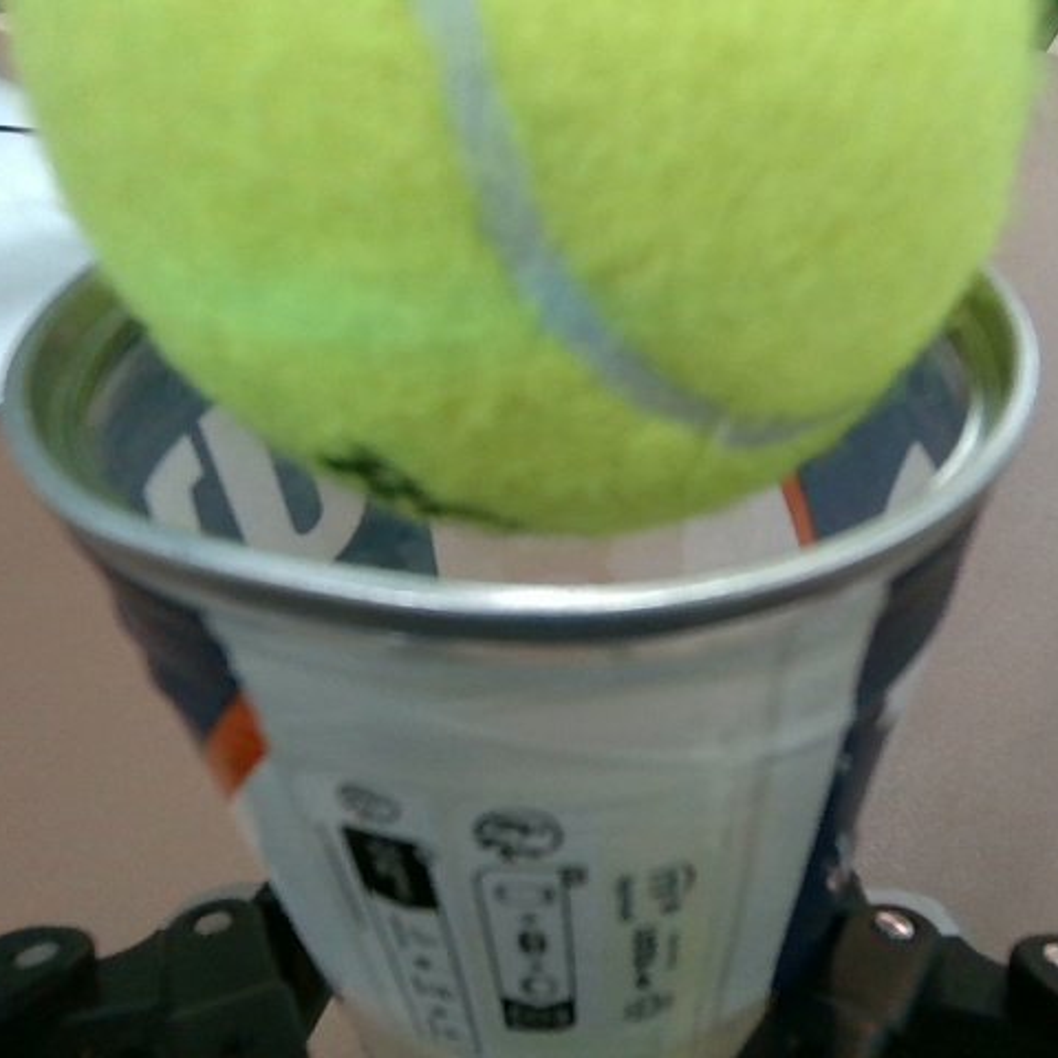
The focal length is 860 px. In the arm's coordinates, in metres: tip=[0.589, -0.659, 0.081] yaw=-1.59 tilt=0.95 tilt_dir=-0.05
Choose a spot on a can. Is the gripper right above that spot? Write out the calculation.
Can: at (560, 818)
Where the gripper would land: (583, 1022)
Offset right in the picture: about 0.002 m
Offset up in the picture: about -0.048 m (measured parallel to the ground, though from here the point appears above the landing spot)
Picture right, in the arm's axes = (cos(yaw), sin(yaw)) = (cos(-1.59), sin(-1.59)) = (-0.019, -1.000)
Picture up, in the arm's axes = (-sin(yaw), cos(yaw)) = (1.000, -0.019)
Move = offset right * picture right + offset up * picture up = 0.002 * (-0.019, -1.000) + (-0.048) * (1.000, -0.019) = (-0.048, -0.001) m
Target = tip + move = (0.589, -0.659) + (-0.048, -0.001) = (0.541, -0.660) m
Distance to move = sqrt((-0.048)^2 + (-0.001)^2) = 0.048 m
Lined up (within 0.02 m)? 0.048 >= 0.02, so no
